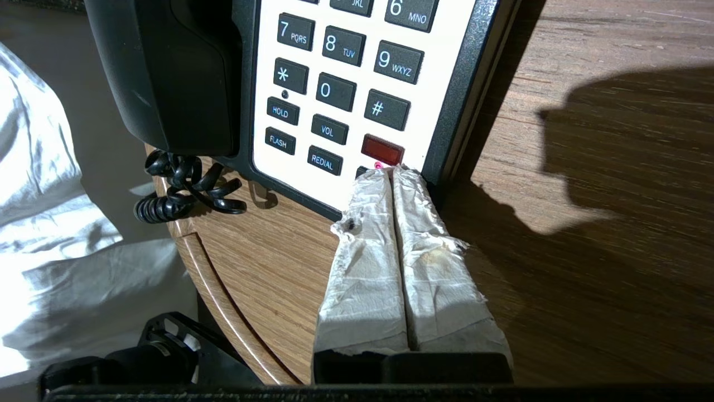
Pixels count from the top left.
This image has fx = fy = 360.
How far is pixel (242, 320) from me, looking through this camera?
Maybe 8.9 inches.

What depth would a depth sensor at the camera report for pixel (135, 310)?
The camera is 23.5 inches from pixel (135, 310).

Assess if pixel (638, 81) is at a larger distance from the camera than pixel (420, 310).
yes

